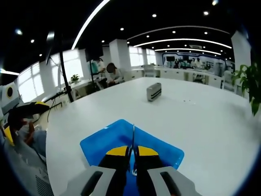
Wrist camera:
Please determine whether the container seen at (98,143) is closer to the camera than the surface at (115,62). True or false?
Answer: True
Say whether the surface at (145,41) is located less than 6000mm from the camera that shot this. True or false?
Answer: True
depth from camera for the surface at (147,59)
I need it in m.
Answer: Its depth is about 5.530m.
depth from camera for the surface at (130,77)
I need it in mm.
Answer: The surface at (130,77) sits about 3800mm away.
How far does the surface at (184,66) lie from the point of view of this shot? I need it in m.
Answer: Looks like 4.004m.
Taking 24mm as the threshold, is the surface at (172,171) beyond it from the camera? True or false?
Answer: True
